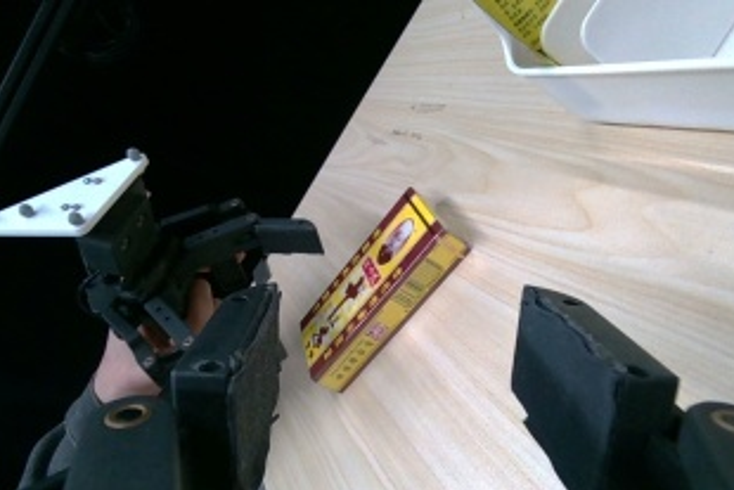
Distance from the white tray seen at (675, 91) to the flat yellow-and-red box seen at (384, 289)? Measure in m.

It's about 0.164 metres.

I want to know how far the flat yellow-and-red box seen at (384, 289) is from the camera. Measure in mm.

Maybe 290 millimetres.

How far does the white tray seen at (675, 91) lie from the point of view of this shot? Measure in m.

That's 0.172 metres.

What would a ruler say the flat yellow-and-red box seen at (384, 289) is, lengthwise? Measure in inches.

4.7 inches or so.

